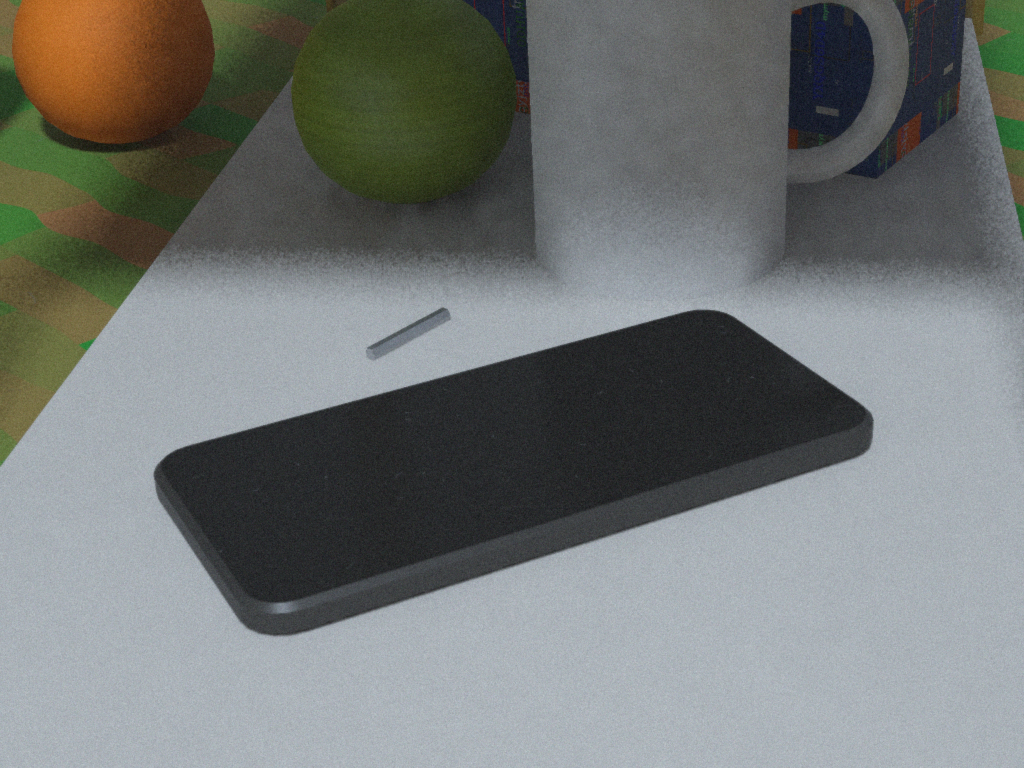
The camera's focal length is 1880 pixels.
Of the spot at pixel (146,339) and the phone at (498,466), the camera is farther from the spot at pixel (146,339).
The vector from the spot at pixel (902,334) to the phone at (498,466) has a length of 0.132 m.
The camera sees the spot at pixel (902,334) at a depth of 0.504 m.
As the crow flies, the spot at pixel (695,266) to the spot at pixel (787,435) is 0.095 m.
The z-distance from the camera to the spot at pixel (787,435) is 0.442 m.
The actual distance between the spot at pixel (153,732) and the spot at pixel (146,339) is close to 0.176 m.
From the lens, the spot at pixel (153,732) is about 0.367 m away.
Seen from the camera, the spot at pixel (409,189) lies further off than the spot at pixel (71,648) by about 0.183 m.
